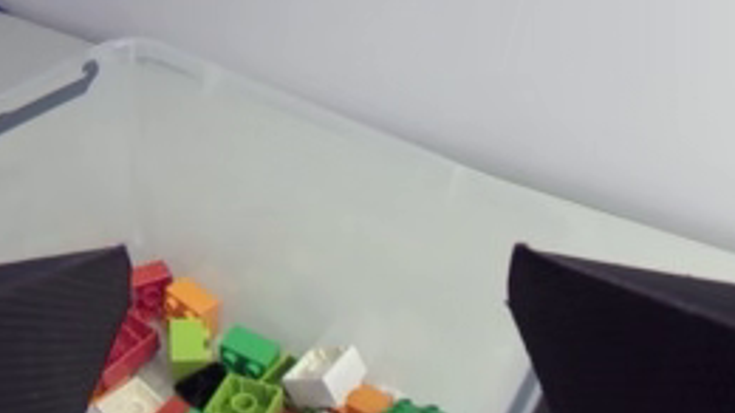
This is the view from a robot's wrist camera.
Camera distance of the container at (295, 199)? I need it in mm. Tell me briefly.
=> It's 328 millimeters away.
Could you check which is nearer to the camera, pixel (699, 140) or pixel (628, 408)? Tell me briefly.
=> Pixel (628, 408) is closer to the camera.
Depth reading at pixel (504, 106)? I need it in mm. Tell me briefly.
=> Around 564 millimeters.
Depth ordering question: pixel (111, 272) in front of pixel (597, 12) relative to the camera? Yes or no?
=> Yes
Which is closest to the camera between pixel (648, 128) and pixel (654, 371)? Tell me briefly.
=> pixel (654, 371)
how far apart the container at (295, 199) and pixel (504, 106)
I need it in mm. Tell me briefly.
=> Best guess: 297 millimeters.
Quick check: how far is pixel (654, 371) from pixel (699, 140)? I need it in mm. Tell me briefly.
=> The distance is about 512 millimeters.
